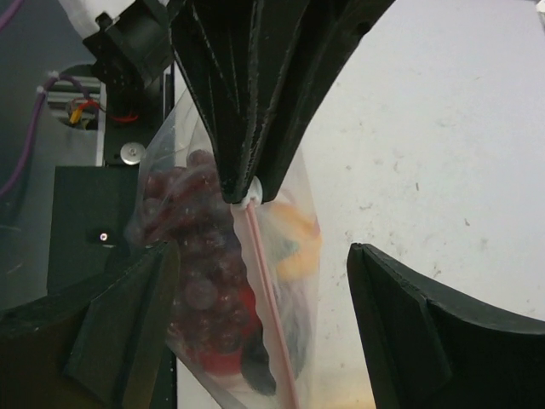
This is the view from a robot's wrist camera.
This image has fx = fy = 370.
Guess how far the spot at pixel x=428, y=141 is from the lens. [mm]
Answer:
574 mm
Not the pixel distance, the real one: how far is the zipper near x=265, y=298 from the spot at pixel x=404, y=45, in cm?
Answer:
60.8 cm
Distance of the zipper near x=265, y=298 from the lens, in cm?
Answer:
14.9 cm
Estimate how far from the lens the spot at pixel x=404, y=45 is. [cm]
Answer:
62.3 cm
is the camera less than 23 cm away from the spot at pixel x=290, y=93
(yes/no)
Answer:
Yes
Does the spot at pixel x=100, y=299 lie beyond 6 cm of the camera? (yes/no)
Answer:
Yes
